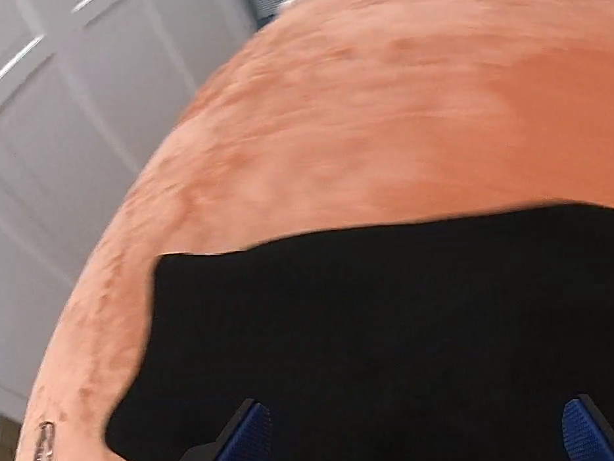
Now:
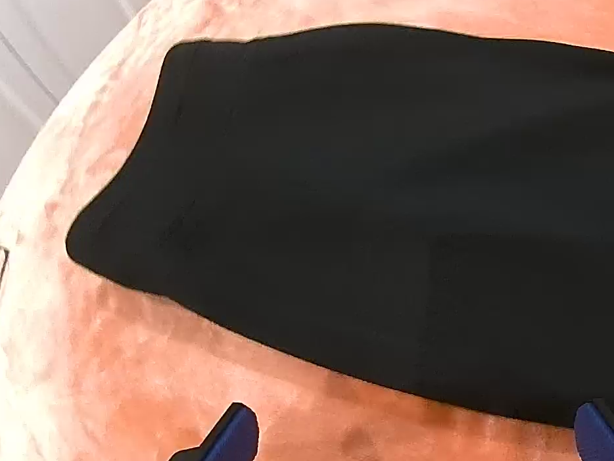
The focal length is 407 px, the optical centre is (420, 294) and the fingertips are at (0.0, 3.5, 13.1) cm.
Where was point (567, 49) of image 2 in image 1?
[494, 217]
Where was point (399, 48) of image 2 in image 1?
[345, 245]
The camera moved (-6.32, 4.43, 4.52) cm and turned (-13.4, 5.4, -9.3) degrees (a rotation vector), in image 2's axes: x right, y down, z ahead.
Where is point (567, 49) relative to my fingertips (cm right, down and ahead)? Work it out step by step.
In image 1: (494, 217)
Lens distortion: too large to triangulate
Estimated depth ~ 19.3 cm
Right of the camera ~ 8.5 cm
Down from the camera ~ -14.2 cm
Offset = (right, down, depth) - fingertips = (8.5, -14.2, 19.3) - (0.0, 3.5, 13.1) = (8.5, -17.7, 6.2) cm
Between the fingers? no
